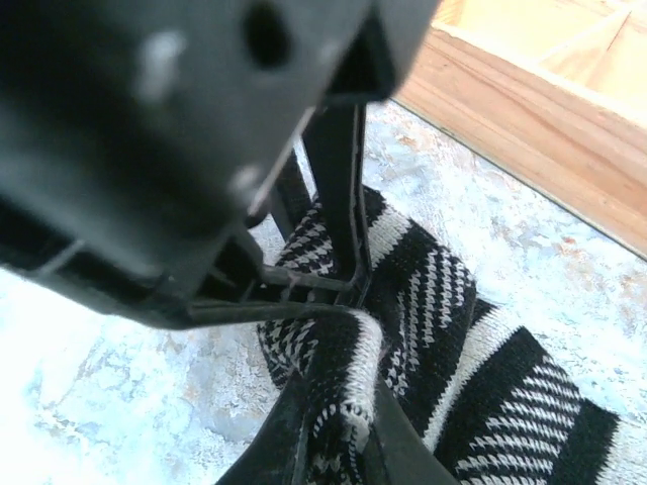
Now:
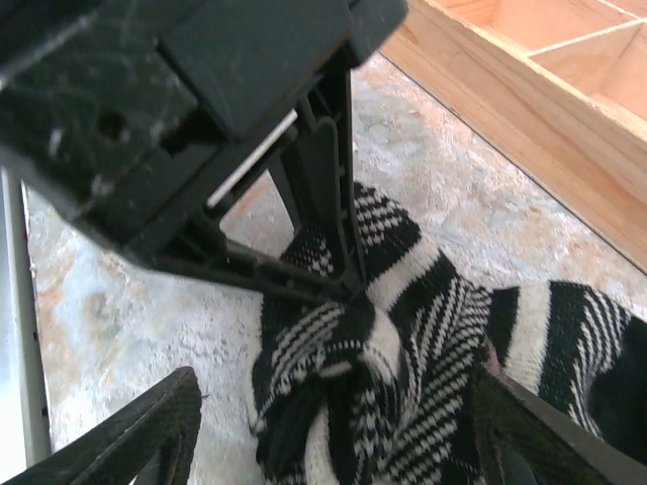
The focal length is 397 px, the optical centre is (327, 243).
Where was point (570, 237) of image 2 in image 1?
[617, 269]
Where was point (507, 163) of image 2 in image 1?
[521, 185]
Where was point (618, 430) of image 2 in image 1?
out of view
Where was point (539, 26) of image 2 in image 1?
[511, 22]
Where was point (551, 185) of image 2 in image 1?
[579, 207]
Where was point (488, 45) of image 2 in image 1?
[485, 55]
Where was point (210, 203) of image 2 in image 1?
moved
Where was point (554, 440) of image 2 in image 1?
on the gripper
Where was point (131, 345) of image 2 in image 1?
out of view
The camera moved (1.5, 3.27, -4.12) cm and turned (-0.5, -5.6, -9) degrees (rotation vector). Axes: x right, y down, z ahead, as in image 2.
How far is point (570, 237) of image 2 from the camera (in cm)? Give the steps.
In image 1: (617, 269)
Lens distortion: small
With the camera's turn undone = (617, 269) rotated by (0.5, 5.6, 9) degrees = (672, 319)
Shift in x = 672 − 570 = 102 px
Pixels from centre = 672 − 327 = 345 px
Depth = (focal length × move right − pixels from centre × move ahead) ÷ shift = (397 × 1.5 − 345 × (-4.12)) ÷ 102 = (595.5 − (-1421.4)) ÷ 102 = 2016.9 ÷ 102 = 19.8 cm
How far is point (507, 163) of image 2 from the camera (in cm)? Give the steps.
In image 1: (521, 185)
Lens distortion: small
With the camera's turn undone = (521, 185) rotated by (0.5, 5.6, 9) degrees = (579, 214)
Shift in x = 579 − 507 = 72 px
Pixels from centre = 579 − 327 = 252 px
Depth = (focal length × move right − pixels from centre × move ahead) ÷ shift = (397 × 1.5 − 252 × (-4.12)) ÷ 72 = (595.5 − (-1038.24)) ÷ 72 = 1633.74 ÷ 72 = 22.7 cm
